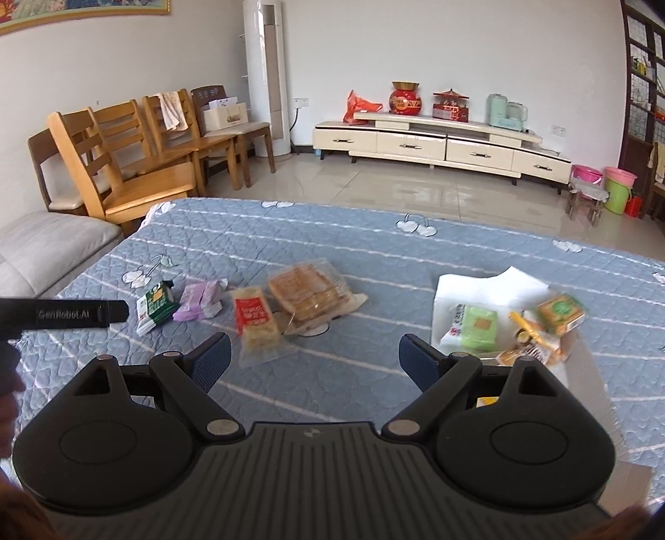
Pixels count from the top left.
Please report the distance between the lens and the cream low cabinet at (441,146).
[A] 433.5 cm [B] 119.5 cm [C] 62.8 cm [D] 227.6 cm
[D] 227.6 cm
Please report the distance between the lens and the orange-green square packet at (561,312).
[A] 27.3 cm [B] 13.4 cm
[A] 27.3 cm
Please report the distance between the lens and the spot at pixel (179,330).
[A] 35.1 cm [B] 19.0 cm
[A] 35.1 cm
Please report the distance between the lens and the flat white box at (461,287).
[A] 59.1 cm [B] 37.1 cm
[B] 37.1 cm
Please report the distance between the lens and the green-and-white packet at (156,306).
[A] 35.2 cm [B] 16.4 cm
[A] 35.2 cm
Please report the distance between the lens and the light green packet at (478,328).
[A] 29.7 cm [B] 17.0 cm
[A] 29.7 cm
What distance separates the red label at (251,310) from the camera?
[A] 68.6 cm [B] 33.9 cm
[B] 33.9 cm
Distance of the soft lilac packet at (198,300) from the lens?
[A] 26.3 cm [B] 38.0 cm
[B] 38.0 cm
